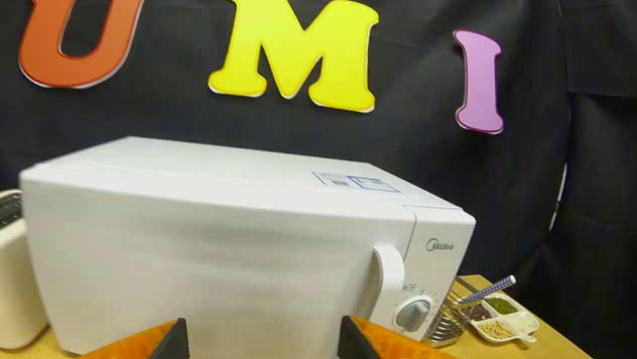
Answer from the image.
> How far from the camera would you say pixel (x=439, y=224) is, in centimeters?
25.6
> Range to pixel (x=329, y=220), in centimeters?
22.9
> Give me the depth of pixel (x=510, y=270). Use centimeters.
80.9
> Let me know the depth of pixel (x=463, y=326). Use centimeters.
39.0
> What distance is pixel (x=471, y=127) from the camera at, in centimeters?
68.9
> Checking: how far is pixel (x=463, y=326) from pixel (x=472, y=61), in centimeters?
63.9
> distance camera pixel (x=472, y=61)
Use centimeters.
66.7
